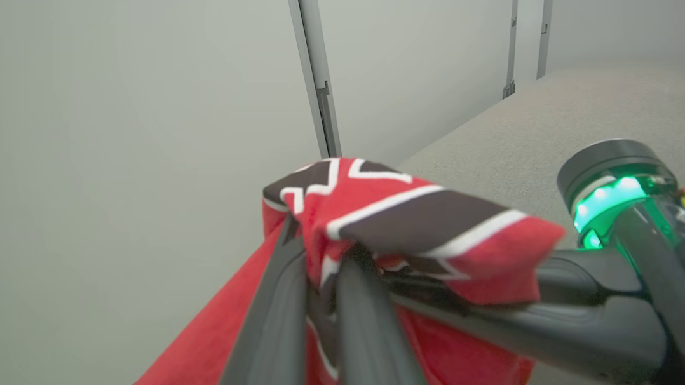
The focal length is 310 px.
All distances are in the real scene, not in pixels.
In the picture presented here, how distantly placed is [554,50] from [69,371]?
1808mm

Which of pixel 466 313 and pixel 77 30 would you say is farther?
pixel 77 30

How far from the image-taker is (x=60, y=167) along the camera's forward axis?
439mm

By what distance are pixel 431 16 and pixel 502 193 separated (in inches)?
28.02

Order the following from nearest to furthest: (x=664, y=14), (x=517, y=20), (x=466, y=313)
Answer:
(x=466, y=313) → (x=664, y=14) → (x=517, y=20)

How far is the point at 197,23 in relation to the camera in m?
0.511

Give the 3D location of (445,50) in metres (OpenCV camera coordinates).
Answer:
(0.353, -0.485, 1.038)

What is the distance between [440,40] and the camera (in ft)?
3.269

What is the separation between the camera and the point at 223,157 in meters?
0.619

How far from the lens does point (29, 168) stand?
0.413 m

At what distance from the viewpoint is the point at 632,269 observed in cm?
9.9

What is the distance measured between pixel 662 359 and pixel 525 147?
55.8 cm

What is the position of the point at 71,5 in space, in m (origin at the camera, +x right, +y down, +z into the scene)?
(-0.384, -0.265, 0.390)

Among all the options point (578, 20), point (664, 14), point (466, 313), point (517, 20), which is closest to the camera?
point (466, 313)

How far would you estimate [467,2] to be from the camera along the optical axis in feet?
3.405

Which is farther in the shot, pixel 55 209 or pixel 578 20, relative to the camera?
pixel 578 20

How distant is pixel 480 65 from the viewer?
122.2 cm

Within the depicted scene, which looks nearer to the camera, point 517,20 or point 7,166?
point 7,166

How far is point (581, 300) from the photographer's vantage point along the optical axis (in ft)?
0.322

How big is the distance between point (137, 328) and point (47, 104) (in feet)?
1.434

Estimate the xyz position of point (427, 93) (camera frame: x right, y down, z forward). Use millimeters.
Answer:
(287, -334, 1038)

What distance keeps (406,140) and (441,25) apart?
0.387 metres

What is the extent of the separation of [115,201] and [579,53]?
1.593 metres
